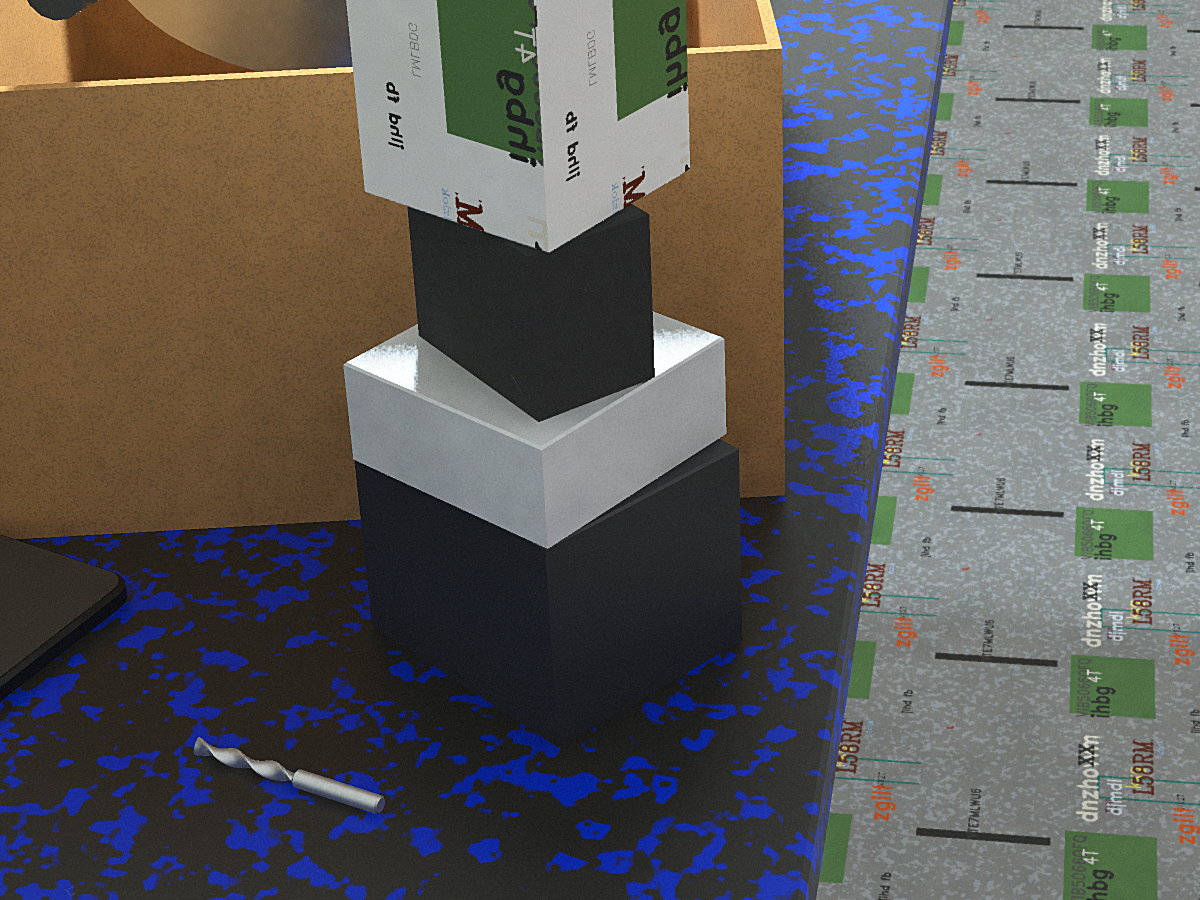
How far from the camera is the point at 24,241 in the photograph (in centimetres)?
86.7

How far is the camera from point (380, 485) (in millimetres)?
831

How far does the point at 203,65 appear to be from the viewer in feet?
4.133

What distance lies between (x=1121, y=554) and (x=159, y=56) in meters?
1.334

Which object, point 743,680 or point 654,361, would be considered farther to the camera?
point 743,680

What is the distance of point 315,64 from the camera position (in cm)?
104.0

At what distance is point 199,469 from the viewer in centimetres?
91.5

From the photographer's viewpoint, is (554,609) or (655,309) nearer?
(554,609)

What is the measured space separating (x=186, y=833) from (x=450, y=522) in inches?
4.84

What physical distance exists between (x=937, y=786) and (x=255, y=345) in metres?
1.301

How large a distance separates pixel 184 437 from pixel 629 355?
0.674ft

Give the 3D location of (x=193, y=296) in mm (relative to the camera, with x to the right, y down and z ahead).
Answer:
(-137, -52, 880)

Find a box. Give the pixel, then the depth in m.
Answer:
(520, 455), 0.760 m

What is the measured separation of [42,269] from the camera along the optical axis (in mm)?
873

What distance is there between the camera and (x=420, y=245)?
31.07 inches

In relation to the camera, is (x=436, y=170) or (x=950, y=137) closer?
(x=436, y=170)

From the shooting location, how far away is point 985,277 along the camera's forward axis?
2.835 metres

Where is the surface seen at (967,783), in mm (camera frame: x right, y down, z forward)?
(294, 267, 2097)
